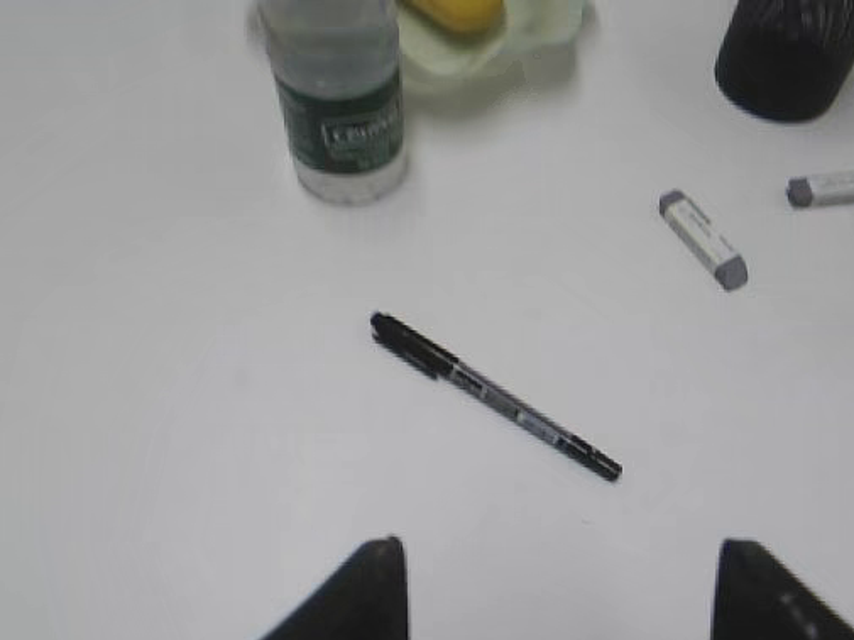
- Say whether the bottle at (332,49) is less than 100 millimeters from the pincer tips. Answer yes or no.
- no
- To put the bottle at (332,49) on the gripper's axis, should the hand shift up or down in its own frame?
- up
